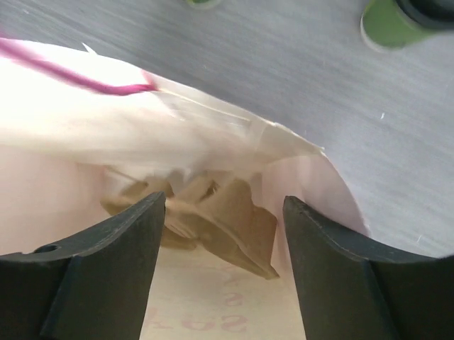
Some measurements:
Measure the sideways offset of the black lid @ (434, 14) from the jaws.
A: left: 0.16 m B: right: 0.16 m
B: right: 0.16 m
what sideways move puts the gripper in line with the green cup @ (388, 28)?
A: right: 0.15 m B: left: 0.15 m
A: right: 0.15 m
What is the remaining forward travel for the fingers to reach the green cup @ (388, 28)?
A: 0.10 m B: 0.05 m C: 0.18 m D: 0.34 m
C: 0.18 m
